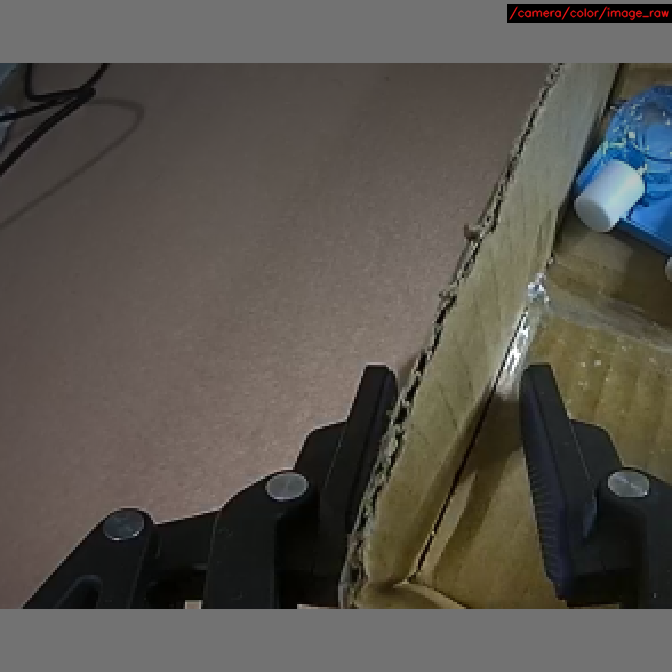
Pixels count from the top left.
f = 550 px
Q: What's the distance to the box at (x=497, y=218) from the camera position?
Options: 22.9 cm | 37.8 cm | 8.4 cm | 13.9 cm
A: 8.4 cm
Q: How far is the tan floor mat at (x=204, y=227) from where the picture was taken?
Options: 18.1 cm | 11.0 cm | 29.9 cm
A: 18.1 cm
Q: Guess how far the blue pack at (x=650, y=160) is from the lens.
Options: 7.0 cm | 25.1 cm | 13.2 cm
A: 13.2 cm
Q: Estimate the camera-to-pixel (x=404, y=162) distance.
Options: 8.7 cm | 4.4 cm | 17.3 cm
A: 17.3 cm
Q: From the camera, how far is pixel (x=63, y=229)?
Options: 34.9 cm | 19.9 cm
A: 19.9 cm
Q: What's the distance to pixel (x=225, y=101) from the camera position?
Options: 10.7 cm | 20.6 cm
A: 20.6 cm
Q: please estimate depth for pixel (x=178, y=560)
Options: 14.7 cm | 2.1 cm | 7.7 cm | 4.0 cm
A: 7.7 cm
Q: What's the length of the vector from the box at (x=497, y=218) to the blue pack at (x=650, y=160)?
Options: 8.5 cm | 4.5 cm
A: 8.5 cm
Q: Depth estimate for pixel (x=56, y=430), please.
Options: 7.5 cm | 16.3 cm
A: 16.3 cm
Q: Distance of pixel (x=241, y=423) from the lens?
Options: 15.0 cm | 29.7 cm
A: 15.0 cm
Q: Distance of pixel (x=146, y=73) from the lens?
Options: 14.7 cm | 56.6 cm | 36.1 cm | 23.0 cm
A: 23.0 cm
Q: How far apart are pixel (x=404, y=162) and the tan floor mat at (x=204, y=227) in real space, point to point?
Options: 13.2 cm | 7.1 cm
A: 7.1 cm
